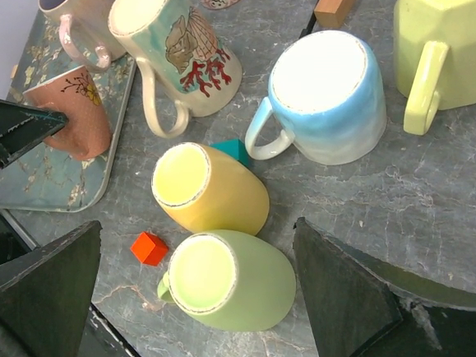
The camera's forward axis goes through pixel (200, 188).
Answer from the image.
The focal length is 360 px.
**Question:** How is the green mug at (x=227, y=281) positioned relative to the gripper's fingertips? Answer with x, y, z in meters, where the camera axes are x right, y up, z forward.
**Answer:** 0.020, -0.046, 0.089

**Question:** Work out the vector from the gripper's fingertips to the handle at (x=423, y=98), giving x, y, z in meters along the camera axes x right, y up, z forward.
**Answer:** 0.161, 0.081, 0.102

